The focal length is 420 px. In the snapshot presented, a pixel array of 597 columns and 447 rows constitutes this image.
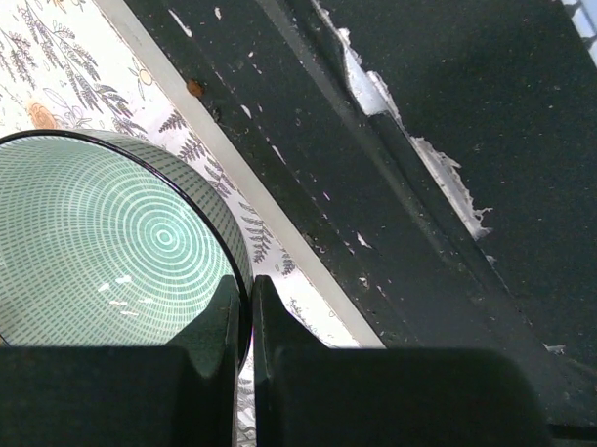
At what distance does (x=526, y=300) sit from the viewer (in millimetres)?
187

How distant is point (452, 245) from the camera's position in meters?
0.189

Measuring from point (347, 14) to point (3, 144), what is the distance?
0.122 metres

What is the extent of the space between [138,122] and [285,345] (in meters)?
0.194

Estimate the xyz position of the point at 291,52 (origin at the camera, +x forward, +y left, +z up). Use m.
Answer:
(0.169, 0.003, 0.069)

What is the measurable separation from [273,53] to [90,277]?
0.122 metres

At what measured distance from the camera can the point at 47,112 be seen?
267 mm

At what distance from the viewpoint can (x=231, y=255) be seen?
0.117 metres

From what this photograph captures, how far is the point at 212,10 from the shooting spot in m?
0.173

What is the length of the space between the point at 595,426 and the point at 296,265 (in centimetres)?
16.4

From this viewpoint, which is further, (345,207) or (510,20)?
(345,207)

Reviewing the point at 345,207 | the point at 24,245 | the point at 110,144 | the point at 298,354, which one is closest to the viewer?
the point at 298,354

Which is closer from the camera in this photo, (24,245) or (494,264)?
(24,245)

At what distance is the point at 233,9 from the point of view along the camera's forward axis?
169 mm

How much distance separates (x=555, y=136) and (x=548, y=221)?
0.110 feet

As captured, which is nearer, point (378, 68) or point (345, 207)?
point (378, 68)

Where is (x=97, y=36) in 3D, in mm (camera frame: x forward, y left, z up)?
(210, 105, 98)

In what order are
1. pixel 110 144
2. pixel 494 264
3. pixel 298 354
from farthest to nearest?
pixel 494 264, pixel 110 144, pixel 298 354

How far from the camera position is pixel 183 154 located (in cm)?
23.3

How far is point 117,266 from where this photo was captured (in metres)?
0.175

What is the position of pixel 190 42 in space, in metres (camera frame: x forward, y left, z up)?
(0.189, 0.050, 0.083)

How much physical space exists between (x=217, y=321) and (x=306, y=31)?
119 millimetres

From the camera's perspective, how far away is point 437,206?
18.1 cm
